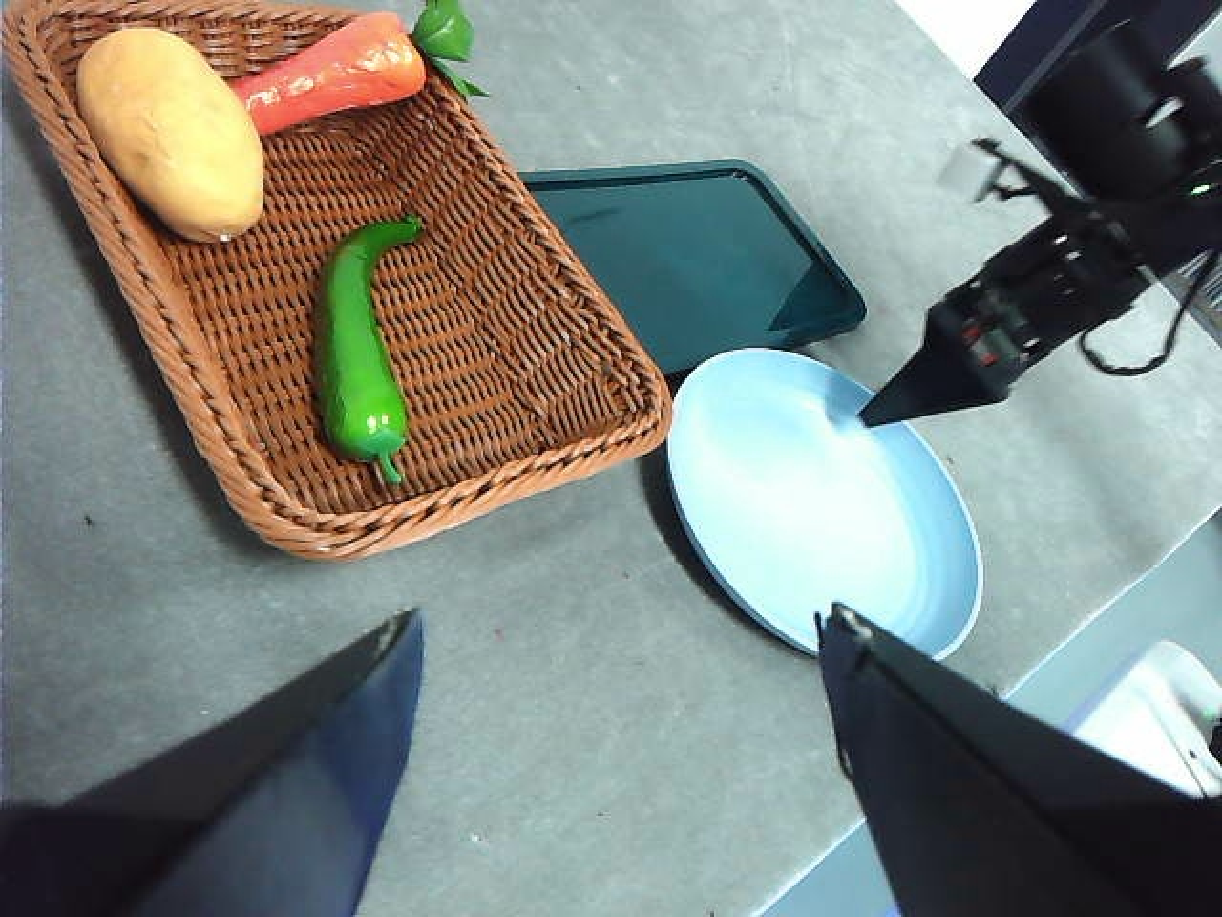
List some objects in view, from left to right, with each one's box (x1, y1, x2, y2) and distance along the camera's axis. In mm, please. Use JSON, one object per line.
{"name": "brown wicker basket", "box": [4, 0, 670, 560], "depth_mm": 427}
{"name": "yellow potato", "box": [76, 27, 263, 241], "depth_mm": 344}
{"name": "orange carrot", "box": [231, 11, 426, 136], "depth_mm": 426}
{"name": "green chili pepper", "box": [315, 216, 422, 485], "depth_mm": 346}
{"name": "dark green tray", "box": [523, 160, 865, 373], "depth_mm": 574}
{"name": "light blue plate", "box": [668, 350, 981, 659], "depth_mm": 486}

